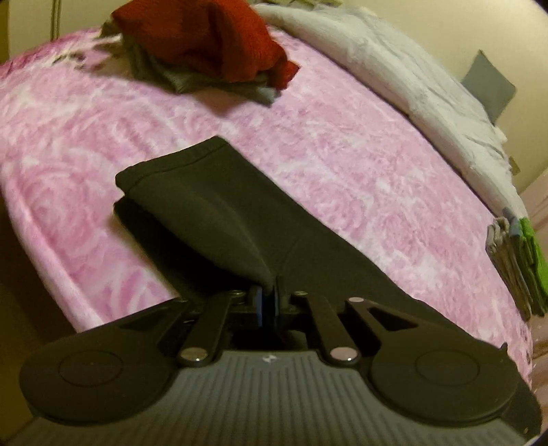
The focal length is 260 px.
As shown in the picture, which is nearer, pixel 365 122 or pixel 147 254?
pixel 147 254

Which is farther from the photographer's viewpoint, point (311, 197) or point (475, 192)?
point (475, 192)

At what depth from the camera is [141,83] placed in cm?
29.2

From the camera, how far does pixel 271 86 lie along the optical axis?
39.2 cm

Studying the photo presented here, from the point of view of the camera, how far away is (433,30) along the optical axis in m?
1.16

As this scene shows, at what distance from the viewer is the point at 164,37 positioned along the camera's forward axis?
0.25 metres

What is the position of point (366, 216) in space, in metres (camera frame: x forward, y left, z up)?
(0.342, -0.136, 0.006)

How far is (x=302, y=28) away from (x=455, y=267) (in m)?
0.89

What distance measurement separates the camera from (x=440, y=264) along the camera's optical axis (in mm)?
373

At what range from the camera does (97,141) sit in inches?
8.20

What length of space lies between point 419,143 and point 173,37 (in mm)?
710

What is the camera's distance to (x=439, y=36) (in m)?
1.16

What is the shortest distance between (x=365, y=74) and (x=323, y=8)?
1006mm

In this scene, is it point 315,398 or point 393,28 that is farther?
point 393,28

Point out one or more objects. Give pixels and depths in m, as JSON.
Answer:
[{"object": "white duvet", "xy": [411, 75], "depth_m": 0.722}, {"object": "pink flowered blanket", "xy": [342, 154], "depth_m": 0.406}, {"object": "red knit garment", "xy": [212, 37], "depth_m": 0.270}]

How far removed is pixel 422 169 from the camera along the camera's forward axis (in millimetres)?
558

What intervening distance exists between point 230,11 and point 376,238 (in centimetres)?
35.9

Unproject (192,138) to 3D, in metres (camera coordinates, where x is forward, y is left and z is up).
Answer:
(0.272, 0.087, 0.094)
